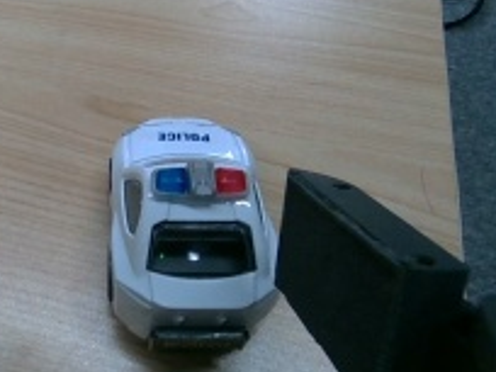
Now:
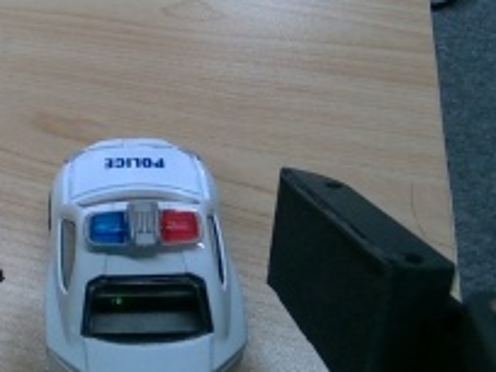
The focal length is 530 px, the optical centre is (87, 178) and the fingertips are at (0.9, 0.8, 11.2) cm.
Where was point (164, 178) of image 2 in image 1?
[210, 150]
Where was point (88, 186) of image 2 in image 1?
[145, 153]
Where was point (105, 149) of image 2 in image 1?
[157, 125]
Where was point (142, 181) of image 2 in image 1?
[191, 151]
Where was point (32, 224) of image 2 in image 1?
[89, 191]
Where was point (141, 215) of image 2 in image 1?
[200, 171]
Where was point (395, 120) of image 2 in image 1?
[409, 113]
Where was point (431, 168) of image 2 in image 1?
[440, 155]
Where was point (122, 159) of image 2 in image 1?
[173, 133]
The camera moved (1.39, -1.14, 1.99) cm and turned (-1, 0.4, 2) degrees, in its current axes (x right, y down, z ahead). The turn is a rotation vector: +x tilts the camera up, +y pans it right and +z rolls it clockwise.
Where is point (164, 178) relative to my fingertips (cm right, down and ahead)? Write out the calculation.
Match in image 1: (210, 150)
Lens distortion: small
Without the rotation = (210, 150) rotated by (1, -0.4, -2) degrees = (205, 137)
Shift in x = 205 - 164 = 41 px
Pixels from centre = 205 - 87 = 118 px
Depth = (focal length * move right - pixels from centre * move ahead) / shift = (530 * 1.39 - 118 * 1.99) / 41 = (736.7 - 234.82) / 41 = 501.88 / 41 = 12.2 cm
Right of the camera = (x - centre x) * depth / focal length = (164 - 87) * 12.2 / 530 = 1.8 cm
Down from the camera = (y - centre y) * depth / focal length = (178 - 178) * 12.2 / 530 = 0.0 cm
From the fingertips = (right, down, depth) - fingertips = (1.8, 0.0, 12.2) - (0.9, 0.8, 11.2) = (0.9, -0.8, 1.0) cm
Would the fingertips close on that exact spot? maybe
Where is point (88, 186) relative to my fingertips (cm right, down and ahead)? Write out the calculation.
Match in image 1: (145, 153)
Lens distortion: small
Without the rotation = (145, 153) rotated by (1, -0.4, -2) degrees = (140, 142)
Shift in x = 140 - 88 = 52 px
Pixels from centre = 140 - 87 = 53 px
Depth = (focal length * move right - pixels from centre * move ahead) / shift = (530 * 1.39 - 53 * 1.99) / 52 = (736.7 - 105.47) / 52 = 631.23 / 52 = 12.1 cm
Right of the camera = (x - centre x) * depth / focal length = (88 - 87) * 12.1 / 530 = 0.0 cm
Down from the camera = (y - centre y) * depth / focal length = (186 - 178) * 12.1 / 530 = 0.2 cm
From the fingertips = (right, down, depth) - fingertips = (0.0, 0.2, 12.1) - (0.9, 0.8, 11.2) = (-0.9, -0.6, 0.9) cm
Would the fingertips close on that exact spot? maybe
